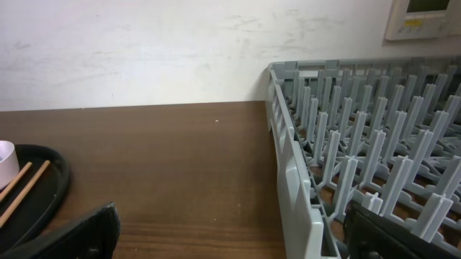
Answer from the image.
> From the wrist camera view, how far is the round black tray at <26, 223> from the fingertips, in m? Leave out the unit.
0.347
